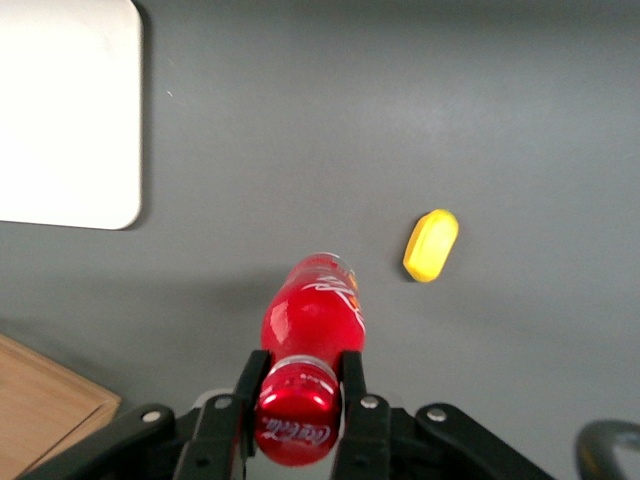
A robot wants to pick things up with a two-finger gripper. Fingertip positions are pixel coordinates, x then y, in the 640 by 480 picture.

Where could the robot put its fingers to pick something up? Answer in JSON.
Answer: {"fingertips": [[397, 230], [457, 254]]}

